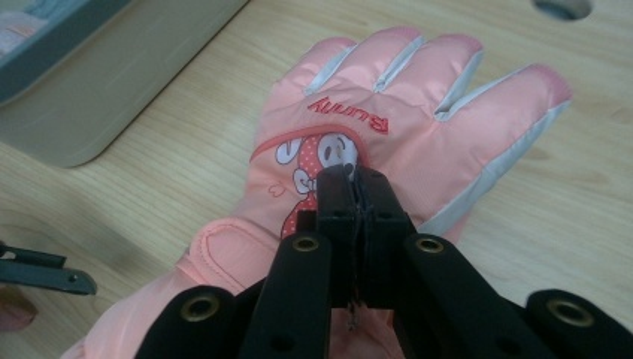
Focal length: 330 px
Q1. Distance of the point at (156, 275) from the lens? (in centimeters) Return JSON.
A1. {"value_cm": 20}

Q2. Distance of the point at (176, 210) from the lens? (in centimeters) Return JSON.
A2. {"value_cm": 21}

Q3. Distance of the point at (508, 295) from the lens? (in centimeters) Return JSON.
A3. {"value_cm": 19}

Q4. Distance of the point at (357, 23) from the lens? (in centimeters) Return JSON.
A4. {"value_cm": 28}

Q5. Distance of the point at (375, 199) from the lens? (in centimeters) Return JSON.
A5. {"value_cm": 9}

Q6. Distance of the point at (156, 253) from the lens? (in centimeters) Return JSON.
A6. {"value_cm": 20}

